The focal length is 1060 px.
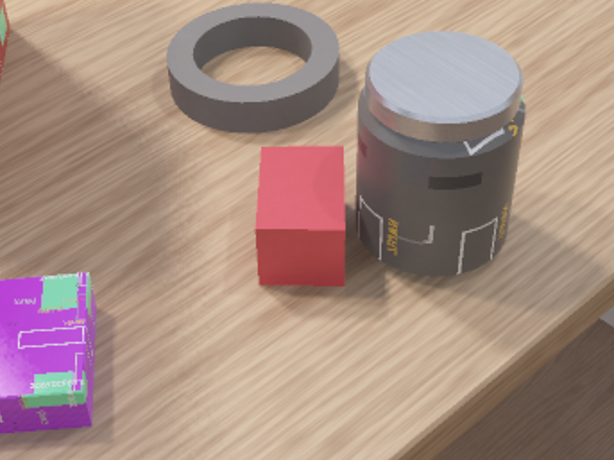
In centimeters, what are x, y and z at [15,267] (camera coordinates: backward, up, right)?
(-57.2, -2.1, -16.0)

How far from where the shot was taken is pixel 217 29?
2.287 ft

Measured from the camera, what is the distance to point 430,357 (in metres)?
0.53

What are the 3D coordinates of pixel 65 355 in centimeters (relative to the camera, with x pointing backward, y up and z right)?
(-49.3, -5.9, -11.3)

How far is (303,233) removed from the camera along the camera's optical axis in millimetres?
534

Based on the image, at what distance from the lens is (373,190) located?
538 mm

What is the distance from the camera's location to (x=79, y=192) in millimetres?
615

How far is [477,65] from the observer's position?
0.52m

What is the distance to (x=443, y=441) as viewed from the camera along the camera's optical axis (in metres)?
0.52

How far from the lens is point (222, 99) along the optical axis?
0.64 meters

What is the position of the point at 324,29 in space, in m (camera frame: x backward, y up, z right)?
(-0.688, 0.130, 0.011)

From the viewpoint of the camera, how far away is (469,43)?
53.2 cm
